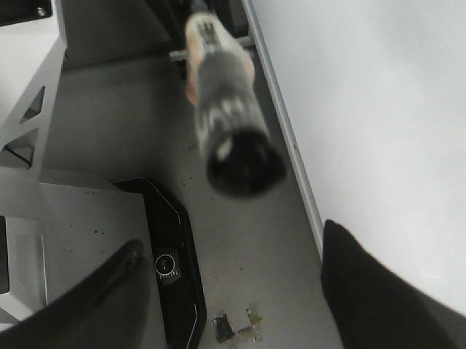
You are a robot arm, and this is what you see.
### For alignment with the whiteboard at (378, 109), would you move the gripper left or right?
Looks like right.

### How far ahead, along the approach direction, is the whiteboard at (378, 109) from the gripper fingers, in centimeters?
26.1 cm more.

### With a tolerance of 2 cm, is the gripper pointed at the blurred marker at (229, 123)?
No

